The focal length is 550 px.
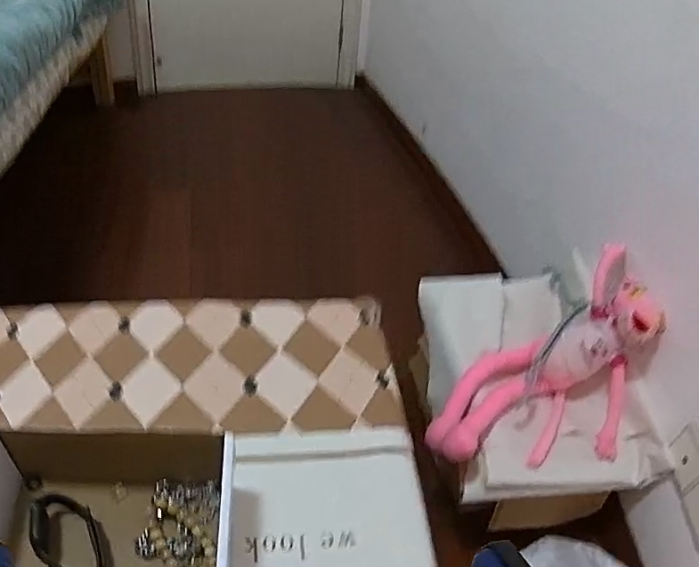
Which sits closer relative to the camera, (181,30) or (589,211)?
(589,211)

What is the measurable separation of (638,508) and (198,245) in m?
1.158

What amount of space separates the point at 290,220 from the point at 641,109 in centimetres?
97.4

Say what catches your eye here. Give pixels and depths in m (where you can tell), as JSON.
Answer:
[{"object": "pink plush toy", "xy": [566, 362], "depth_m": 0.831}, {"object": "black watch", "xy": [66, 542], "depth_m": 0.329}, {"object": "wooden bead string", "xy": [182, 558]}, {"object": "silver chain", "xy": [189, 496]}]

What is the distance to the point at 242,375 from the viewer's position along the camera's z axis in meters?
0.482

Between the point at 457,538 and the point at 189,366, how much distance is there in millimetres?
611

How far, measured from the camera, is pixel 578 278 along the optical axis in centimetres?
94.9

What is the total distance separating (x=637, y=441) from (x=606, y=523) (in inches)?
6.78

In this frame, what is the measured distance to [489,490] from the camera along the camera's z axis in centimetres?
70.7

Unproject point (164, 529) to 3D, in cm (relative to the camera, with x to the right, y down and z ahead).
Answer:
(-13.2, 17.8, 35.4)

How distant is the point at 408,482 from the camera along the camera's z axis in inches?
16.59

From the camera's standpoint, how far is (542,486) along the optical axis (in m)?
0.721

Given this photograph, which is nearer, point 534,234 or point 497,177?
point 534,234

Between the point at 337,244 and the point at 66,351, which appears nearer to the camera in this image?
the point at 66,351

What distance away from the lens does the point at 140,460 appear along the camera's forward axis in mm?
361

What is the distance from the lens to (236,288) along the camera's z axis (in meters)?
1.258

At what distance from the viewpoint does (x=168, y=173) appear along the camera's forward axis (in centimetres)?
164.1

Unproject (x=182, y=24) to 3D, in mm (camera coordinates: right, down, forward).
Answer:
(-622, -1103, 2031)
